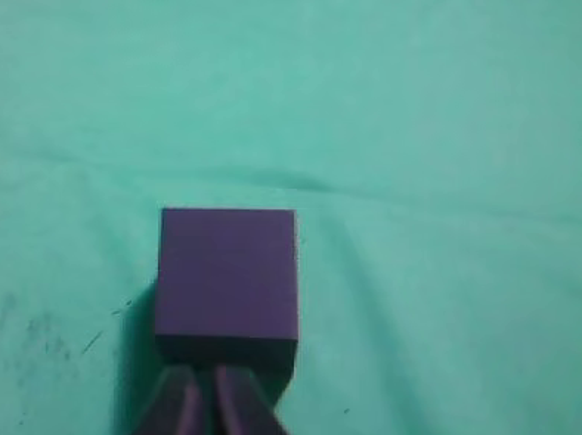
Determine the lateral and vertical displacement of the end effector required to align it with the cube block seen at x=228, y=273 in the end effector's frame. Right by 1.4 cm and down by 6.4 cm
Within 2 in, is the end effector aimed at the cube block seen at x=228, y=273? No
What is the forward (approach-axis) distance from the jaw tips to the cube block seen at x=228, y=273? Around 14.3 cm
